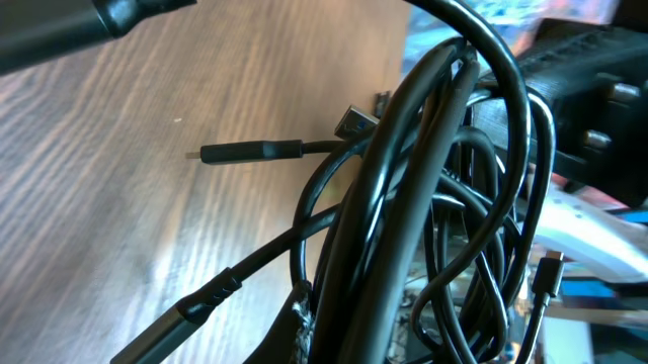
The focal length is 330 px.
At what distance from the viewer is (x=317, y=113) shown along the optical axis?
338 mm

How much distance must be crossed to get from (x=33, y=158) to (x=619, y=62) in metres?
0.255

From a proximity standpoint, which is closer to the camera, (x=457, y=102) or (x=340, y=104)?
(x=457, y=102)

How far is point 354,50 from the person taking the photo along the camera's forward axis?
0.417m

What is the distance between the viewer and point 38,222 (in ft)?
0.488

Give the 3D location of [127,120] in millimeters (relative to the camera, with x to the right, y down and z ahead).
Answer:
(-111, -35, 184)

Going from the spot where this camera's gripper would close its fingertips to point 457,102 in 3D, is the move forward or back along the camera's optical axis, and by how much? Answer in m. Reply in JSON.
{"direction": "back", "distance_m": 0.021}

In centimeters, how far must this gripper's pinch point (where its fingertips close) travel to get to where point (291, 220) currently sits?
20.0

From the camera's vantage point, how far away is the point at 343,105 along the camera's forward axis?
383 mm

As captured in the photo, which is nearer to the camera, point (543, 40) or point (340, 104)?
point (543, 40)

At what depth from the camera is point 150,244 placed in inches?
7.47

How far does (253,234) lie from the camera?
25.6cm

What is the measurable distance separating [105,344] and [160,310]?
30mm

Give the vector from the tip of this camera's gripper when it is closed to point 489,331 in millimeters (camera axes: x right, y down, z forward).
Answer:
(69, 28, 39)

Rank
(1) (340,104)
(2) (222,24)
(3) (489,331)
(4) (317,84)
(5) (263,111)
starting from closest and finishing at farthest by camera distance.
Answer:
(3) (489,331), (2) (222,24), (5) (263,111), (4) (317,84), (1) (340,104)

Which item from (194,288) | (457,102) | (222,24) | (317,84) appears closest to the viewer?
(457,102)

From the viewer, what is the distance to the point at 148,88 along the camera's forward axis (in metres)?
0.195

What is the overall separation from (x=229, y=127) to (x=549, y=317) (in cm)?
403.9

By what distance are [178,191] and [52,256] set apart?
0.071m

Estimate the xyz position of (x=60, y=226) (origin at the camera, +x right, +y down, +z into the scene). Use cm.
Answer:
(-12.6, 2.1, 15.5)

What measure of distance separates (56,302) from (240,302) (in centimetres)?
11.3

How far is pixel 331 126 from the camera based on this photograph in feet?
1.176

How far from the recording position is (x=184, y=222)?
0.209 m

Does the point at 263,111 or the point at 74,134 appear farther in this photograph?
the point at 263,111

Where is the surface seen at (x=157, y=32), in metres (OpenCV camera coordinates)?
(-0.104, -0.093, 0.202)

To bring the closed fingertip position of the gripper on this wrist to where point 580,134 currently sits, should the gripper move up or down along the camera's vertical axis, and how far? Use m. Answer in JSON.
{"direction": "up", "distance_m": 0.055}

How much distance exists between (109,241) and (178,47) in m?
0.128
